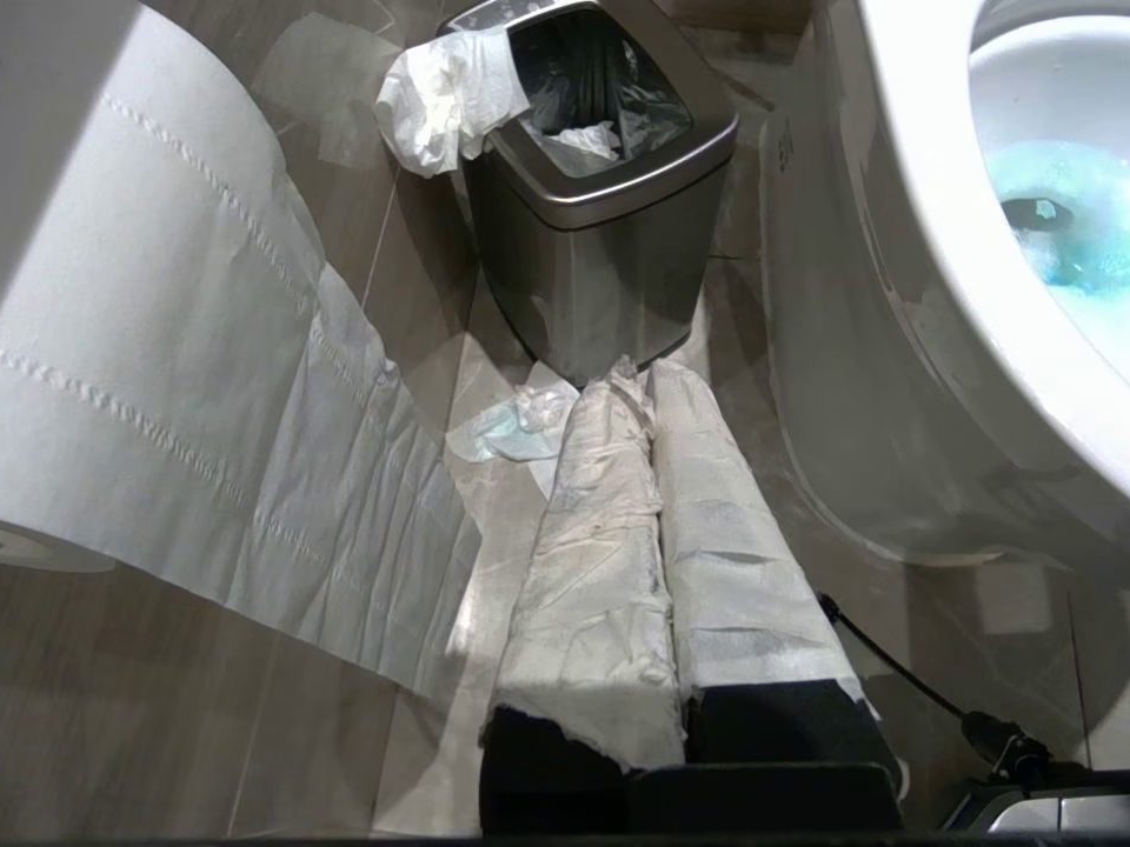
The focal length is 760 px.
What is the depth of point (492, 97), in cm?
55.7
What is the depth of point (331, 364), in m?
0.229
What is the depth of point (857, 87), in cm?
44.2
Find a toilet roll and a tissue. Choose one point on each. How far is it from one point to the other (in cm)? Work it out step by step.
Toilet roll: pixel (110, 389), depth ≈ 13.6 cm
Tissue: pixel (450, 92), depth ≈ 56.7 cm
Gap across the image ≈ 24.5 cm
Depth gap = 56.7 − 13.6 = 43.1 cm
Distance = √(gap across the image² + depth gap²) = √(24.5² + 43.1²) = 49.6 cm
